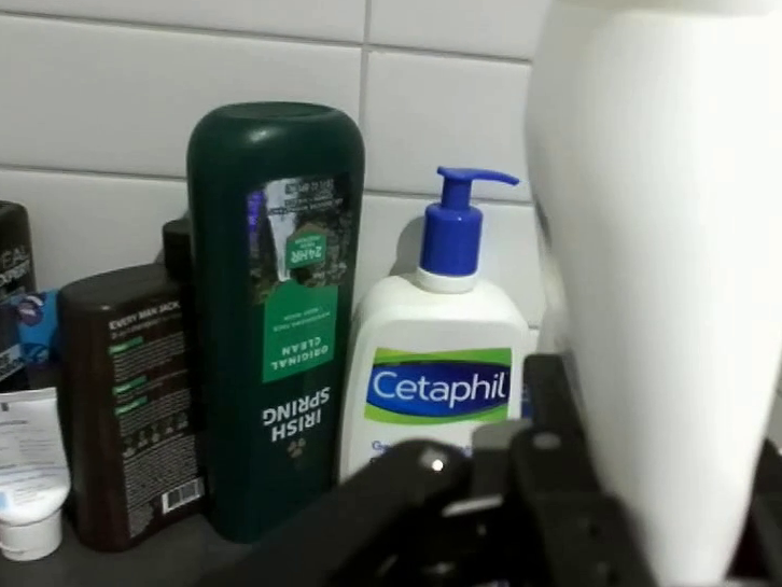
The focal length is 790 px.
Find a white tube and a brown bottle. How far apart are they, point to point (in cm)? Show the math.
White tube: pixel (15, 475), depth ≈ 39.1 cm
Brown bottle: pixel (129, 425), depth ≈ 39.0 cm
Difference in the image plane ≈ 6.2 cm
Depth difference = 39.1 − 39.0 = 0.1 cm
Total distance = √(difference in the image plane² + depth difference²) = √(6.2² + 0.1²) = 6.2 cm
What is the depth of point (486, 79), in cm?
41.2
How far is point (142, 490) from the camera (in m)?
0.41
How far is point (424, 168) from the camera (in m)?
0.43
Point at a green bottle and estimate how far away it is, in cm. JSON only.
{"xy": [280, 306], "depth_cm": 37.7}
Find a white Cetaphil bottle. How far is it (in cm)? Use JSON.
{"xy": [436, 361], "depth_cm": 40.4}
